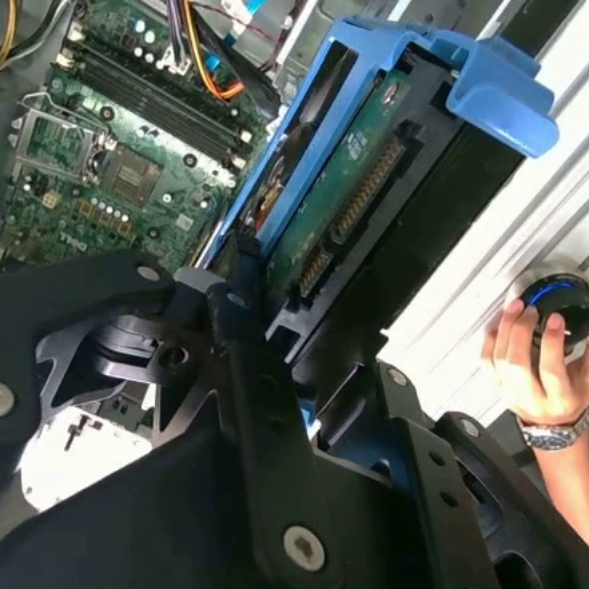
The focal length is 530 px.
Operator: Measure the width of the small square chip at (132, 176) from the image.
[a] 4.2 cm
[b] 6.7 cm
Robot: a
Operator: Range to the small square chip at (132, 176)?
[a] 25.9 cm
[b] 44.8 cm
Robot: b
